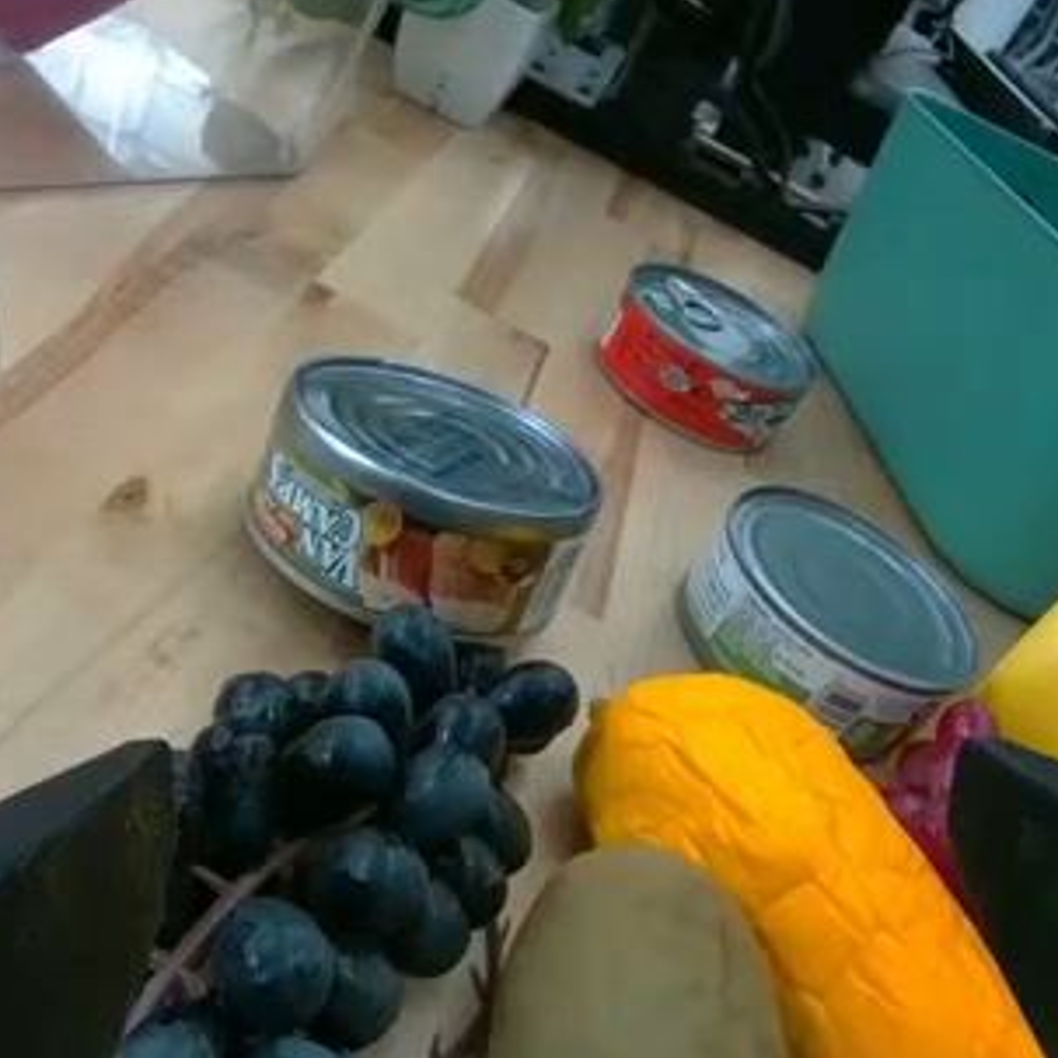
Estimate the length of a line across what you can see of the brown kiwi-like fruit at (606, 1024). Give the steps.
Physical span ≈ 4.8 cm
Edge pixels: (490, 1024), (780, 1024)
Span in the image = 780 - 490 = 290 px
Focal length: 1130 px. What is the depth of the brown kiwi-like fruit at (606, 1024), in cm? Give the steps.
Depth = focal length * physical span / span in the image = 1130 * 4.8 / 290 = 18.7 cm
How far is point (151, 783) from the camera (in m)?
0.101
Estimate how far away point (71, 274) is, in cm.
34.2
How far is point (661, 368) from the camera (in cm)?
42.7
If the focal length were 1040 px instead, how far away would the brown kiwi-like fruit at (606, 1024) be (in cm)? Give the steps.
Depth = focal length * physical span / span in the image = 1040 * 4.8 / 290 = 17.2 cm
